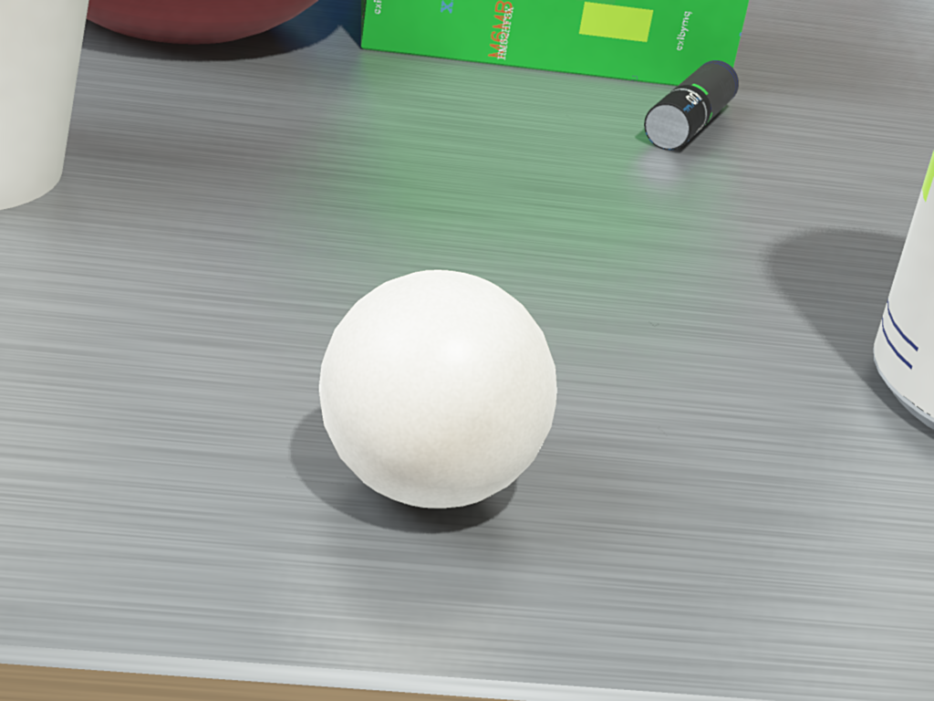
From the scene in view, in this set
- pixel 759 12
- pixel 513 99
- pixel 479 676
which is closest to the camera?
pixel 479 676

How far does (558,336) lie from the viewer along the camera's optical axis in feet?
1.186

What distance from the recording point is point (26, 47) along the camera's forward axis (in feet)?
1.167

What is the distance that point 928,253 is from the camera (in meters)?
0.339

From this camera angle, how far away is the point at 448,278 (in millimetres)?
283

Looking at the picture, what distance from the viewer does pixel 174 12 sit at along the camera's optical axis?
461mm

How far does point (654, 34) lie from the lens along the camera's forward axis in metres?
0.510

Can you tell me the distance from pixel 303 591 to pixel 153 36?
25.6 cm

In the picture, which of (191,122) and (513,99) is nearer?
(191,122)

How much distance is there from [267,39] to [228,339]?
0.189 m

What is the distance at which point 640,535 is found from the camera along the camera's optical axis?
0.299m

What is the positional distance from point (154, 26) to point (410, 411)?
0.784 ft

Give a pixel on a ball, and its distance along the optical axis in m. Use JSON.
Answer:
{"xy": [438, 389], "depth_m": 0.271}

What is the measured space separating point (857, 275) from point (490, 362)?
0.562 feet

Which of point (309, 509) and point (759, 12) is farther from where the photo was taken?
point (759, 12)

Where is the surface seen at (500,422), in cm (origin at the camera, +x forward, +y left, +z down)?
(27.4, -0.6, 1.2)

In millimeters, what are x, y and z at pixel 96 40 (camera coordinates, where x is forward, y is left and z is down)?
(481, 110, -92)

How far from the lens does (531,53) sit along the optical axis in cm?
51.1
